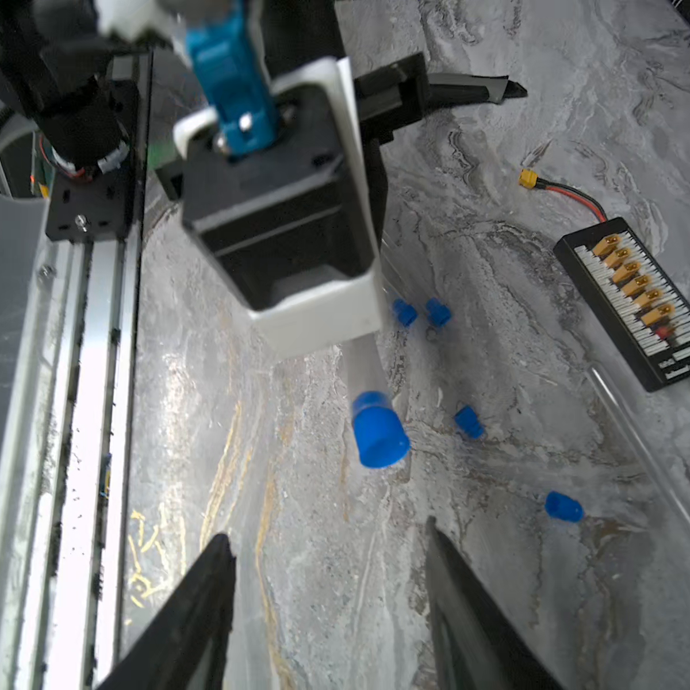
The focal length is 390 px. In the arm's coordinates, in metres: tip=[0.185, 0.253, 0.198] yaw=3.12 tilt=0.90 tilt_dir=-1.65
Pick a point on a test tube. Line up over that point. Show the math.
Test tube: at (376, 425)
Where the gripper would land: (317, 541)
Error right in the image ≈ 0.012 m
Error up in the image ≈ 0.033 m
Image right, in the arm's axes = (cos(yaw), sin(yaw)) = (cos(3.12), sin(3.12)) = (-1.000, 0.022)
Image up, in the arm's axes = (-sin(yaw), cos(yaw)) = (-0.022, -1.000)
Move = error right × image right + error up × image up = 0.012 × (-1.000, 0.022) + 0.033 × (-0.022, -1.000) = (-0.013, -0.033) m
Goal = tip + move = (0.185, 0.253) + (-0.013, -0.033) = (0.172, 0.220) m
Length of the move = √((-0.013)² + (-0.033)²) = 0.035 m
Lined up already (within 0.02 m)? 0.035 ≥ 0.02, so no
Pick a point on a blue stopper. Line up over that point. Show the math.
Blue stopper: at (564, 509)
Where the gripper would land: (317, 541)
Error right in the image ≈ 0.175 m
Error up in the image ≈ 0.021 m
Image right, in the arm's axes = (cos(yaw), sin(yaw)) = (cos(3.12), sin(3.12)) = (-1.000, 0.022)
Image up, in the arm's axes = (-sin(yaw), cos(yaw)) = (-0.022, -1.000)
Move = error right × image right + error up × image up = 0.175 × (-1.000, 0.022) + 0.021 × (-0.022, -1.000) = (-0.175, -0.017) m
Goal = tip + move = (0.185, 0.253) + (-0.175, -0.017) = (0.010, 0.236) m
Length of the move = √((-0.175)² + (-0.017)²) = 0.176 m
Lined up already (within 0.02 m)? 0.176 ≥ 0.02, so no
